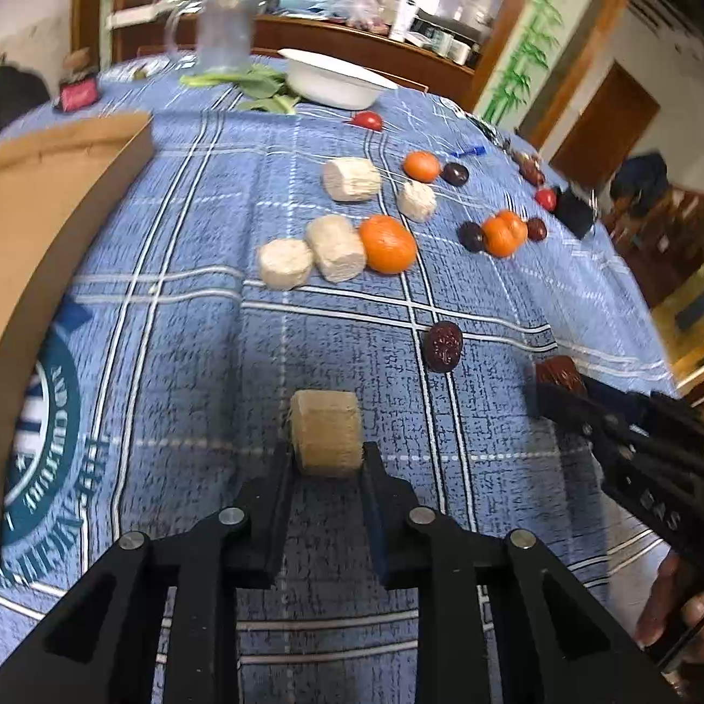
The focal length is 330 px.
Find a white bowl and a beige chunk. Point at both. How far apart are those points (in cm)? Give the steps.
White bowl: at (323, 79), depth ≈ 26.5 cm
Beige chunk: at (326, 419), depth ≈ 11.1 cm
Offset across the image ≈ 33.0 cm
Depth offset = 26.5 - 11.1 = 15.4 cm
Total distance = √(offset across the image² + depth offset²) = √(33.0² + 15.4²) = 36.4 cm
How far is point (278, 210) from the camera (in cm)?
19.5
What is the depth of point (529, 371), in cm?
18.0
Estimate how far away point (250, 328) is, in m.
0.151
